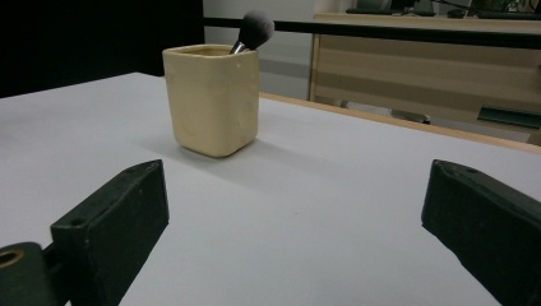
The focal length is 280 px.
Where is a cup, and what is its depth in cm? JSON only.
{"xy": [212, 98], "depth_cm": 26.9}
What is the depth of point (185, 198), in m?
0.245
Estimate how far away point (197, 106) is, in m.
0.280
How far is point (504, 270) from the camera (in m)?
0.066
